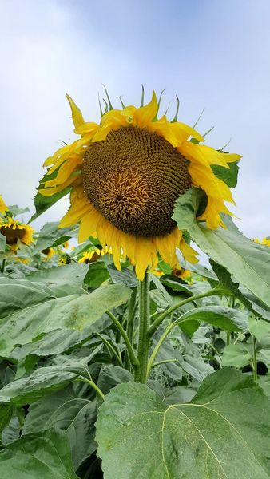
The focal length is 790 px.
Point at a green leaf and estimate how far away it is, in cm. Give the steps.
Location: (66, 421)
Edge pixels: (37, 401), (96, 444)
Apparent size = sqrt((96 - 37)^2 + (444 - 401)^2) = 73 px
True size: about 11.5 cm
Distance from the camera = focal length * true size / apparent size = 790 * 11.5 / 73 = 124.5 cm
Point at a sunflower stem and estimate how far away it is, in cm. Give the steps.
Location: (143, 329)
Edge pixels: (141, 382), (146, 271)
Apparent size = sqrt((146 - 141)^2 + (382 - 271)^2) = 111 px
True size: about 16.8 cm
Distance from the camera = focal length * true size / apparent size = 790 * 16.8 / 111 = 119.6 cm
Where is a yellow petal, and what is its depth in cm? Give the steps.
Location: (75, 112)
Edge pixels: (66, 93), (79, 125)
Apparent size = sqrt((79 - 66)^2 + (125 - 93)^2) = 35 px
True size: about 5.3 cm
Distance from the camera = focal length * true size / apparent size = 790 * 5.3 / 35 = 119.6 cm
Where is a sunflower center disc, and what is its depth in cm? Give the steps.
Location: (135, 180)
Edge pixels: (106, 137), (170, 231)
Apparent size = sqrt((170 - 106)^2 + (231 - 137)^2) = 114 px
True size: about 16.8 cm
Distance from the camera = focal length * true size / apparent size = 790 * 16.8 / 114 = 116.4 cm
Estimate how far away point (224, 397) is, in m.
1.084
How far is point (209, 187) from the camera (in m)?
1.146
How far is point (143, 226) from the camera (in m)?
1.214
